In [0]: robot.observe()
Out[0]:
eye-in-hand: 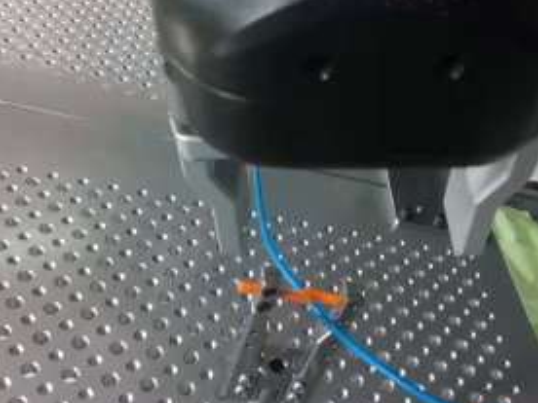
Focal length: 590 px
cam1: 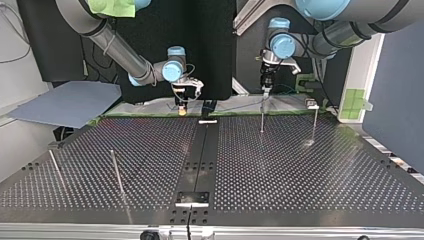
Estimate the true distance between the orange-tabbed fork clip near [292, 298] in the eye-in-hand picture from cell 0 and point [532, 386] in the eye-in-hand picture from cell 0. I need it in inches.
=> 11.1
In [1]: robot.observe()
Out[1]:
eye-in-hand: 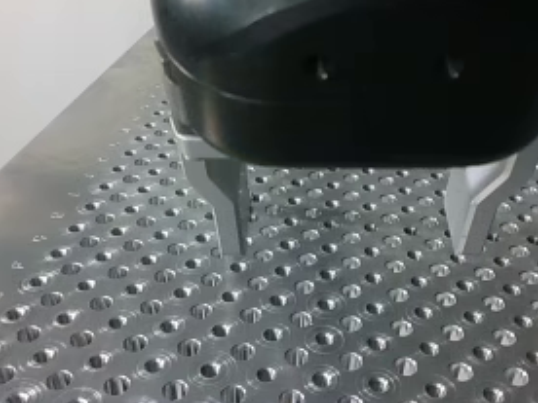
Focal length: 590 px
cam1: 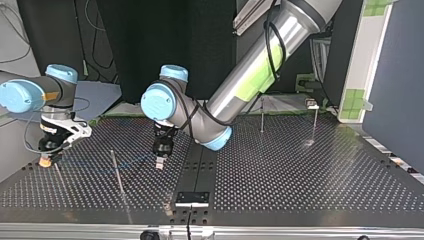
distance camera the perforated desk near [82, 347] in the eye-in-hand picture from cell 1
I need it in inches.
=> 8.7
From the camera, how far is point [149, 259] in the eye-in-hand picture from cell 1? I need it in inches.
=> 10.5
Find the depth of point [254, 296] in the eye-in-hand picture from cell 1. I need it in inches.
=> 9.7
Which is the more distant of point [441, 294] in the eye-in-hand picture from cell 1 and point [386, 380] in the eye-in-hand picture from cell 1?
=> point [441, 294] in the eye-in-hand picture from cell 1
